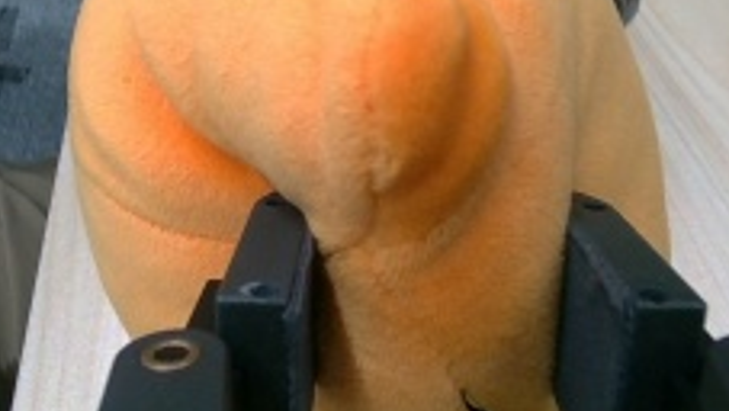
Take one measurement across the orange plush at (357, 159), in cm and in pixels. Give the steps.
Physical size ~ 7.2 cm
Edge pixels: (73, 49), (564, 239)
Size in pixels = sqrt((564 - 73)**2 + (239 - 49)**2) = 526 px
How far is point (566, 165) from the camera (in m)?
0.088
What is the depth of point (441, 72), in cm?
7.6
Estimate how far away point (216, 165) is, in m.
0.094
